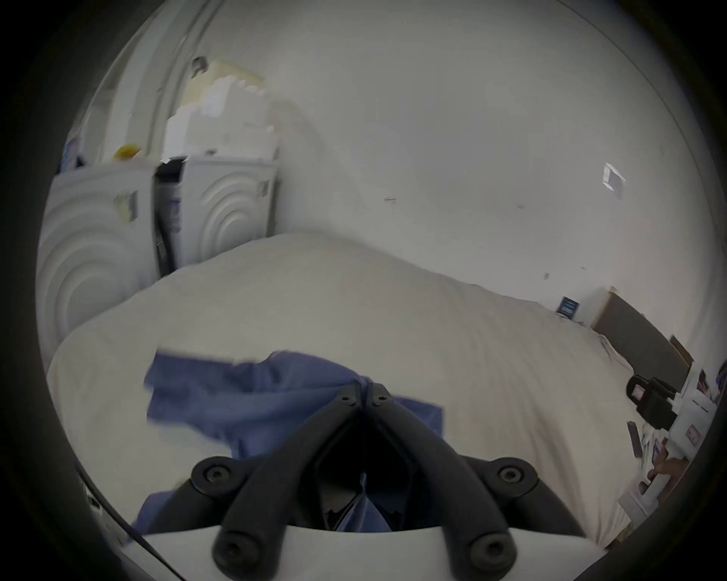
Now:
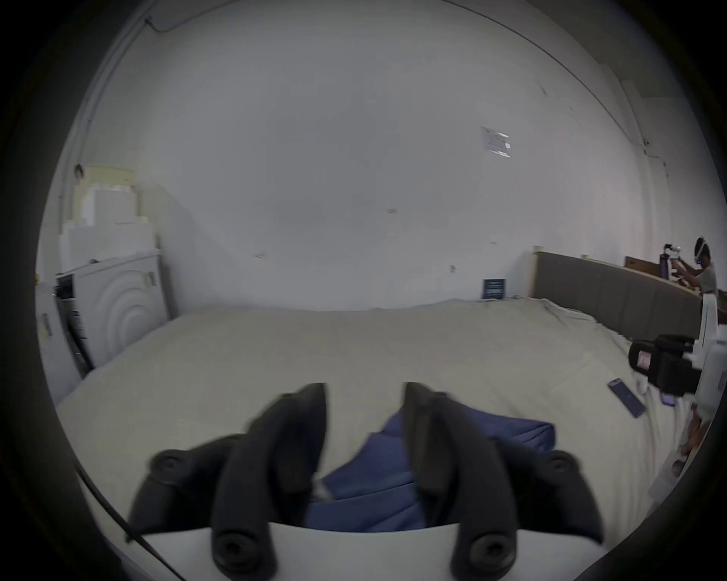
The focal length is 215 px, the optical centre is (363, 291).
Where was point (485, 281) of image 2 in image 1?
[564, 299]
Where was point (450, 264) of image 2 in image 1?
[545, 272]
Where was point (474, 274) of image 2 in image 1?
[558, 289]
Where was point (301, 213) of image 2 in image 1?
[441, 175]
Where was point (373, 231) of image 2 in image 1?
[498, 217]
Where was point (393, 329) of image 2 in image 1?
[498, 310]
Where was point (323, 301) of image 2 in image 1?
[433, 262]
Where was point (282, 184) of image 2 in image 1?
[429, 141]
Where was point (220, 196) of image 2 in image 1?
[360, 130]
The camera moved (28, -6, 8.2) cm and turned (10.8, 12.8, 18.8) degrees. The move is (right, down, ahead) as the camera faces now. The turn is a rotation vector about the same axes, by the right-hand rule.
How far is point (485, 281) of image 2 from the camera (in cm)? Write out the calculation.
Same point in image 1: (564, 299)
Lens distortion: too large to triangulate
Depth by eye ~ 114.0 cm
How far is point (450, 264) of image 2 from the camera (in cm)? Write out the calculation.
Same point in image 1: (545, 272)
Lens distortion: too large to triangulate
Depth by eye ~ 108.8 cm
